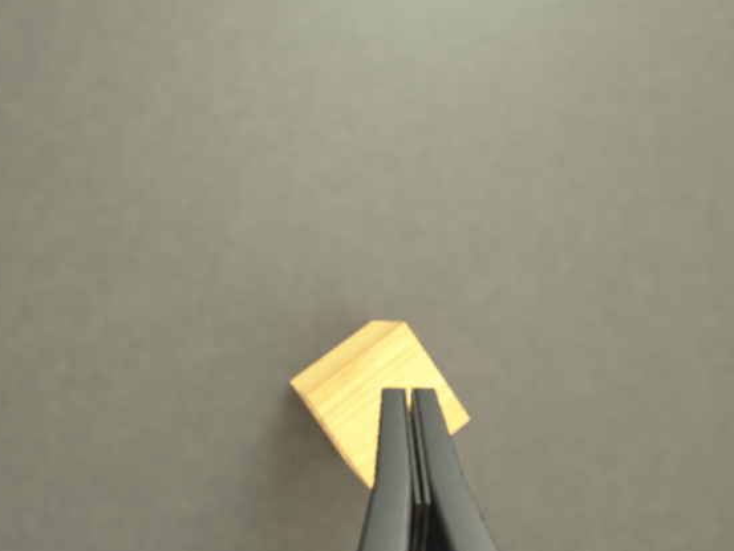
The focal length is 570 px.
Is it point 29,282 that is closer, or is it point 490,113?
point 29,282

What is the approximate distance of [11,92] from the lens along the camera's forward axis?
14.1cm

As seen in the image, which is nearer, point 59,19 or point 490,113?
point 59,19

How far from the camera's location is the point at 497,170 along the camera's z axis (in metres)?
0.175

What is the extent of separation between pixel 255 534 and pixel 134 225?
8.7 centimetres

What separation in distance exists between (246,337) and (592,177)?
12.0cm

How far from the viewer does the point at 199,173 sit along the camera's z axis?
152mm

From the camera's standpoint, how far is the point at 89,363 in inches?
5.57

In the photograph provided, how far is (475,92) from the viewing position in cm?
17.5

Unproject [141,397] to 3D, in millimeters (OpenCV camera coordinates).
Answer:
(-57, 31, 144)

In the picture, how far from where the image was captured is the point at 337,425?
0.128 meters

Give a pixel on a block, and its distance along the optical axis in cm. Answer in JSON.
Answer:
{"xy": [359, 384], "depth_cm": 13.0}

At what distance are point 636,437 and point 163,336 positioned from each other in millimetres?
146

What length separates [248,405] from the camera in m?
0.151

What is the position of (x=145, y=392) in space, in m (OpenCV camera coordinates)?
(-0.056, 0.030, 0.144)

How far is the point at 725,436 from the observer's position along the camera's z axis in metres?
0.190

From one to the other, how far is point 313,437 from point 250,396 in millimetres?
21
